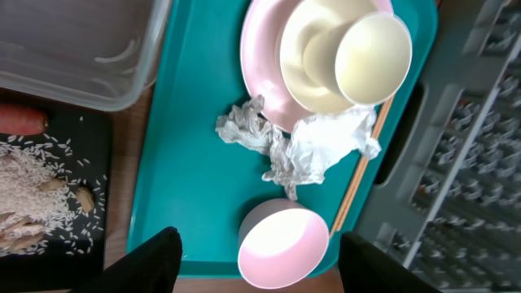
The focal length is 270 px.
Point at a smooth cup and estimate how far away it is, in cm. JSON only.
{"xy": [356, 59], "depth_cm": 22.5}
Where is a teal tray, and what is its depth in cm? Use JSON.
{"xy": [201, 186], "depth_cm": 31.4}
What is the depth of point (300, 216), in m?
0.360
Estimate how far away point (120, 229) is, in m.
0.303
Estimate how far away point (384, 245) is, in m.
0.352
